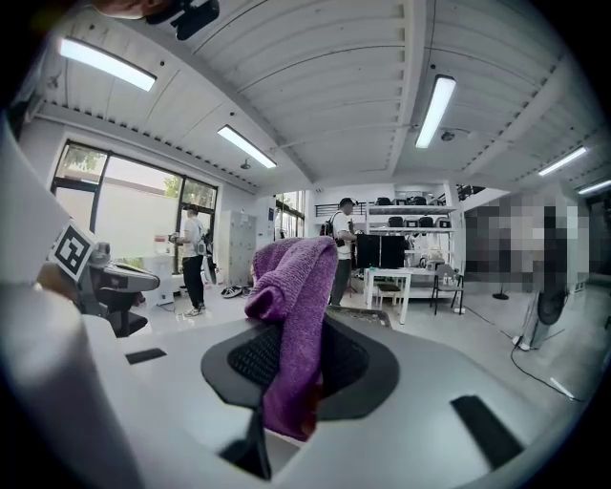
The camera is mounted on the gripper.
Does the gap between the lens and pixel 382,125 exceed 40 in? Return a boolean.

true

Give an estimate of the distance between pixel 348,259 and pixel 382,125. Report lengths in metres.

2.083 m

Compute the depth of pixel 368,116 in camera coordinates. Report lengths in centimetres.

157.6 cm

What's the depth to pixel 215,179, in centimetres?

313.0 cm

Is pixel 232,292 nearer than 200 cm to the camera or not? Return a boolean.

false

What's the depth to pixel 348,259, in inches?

79.1 in

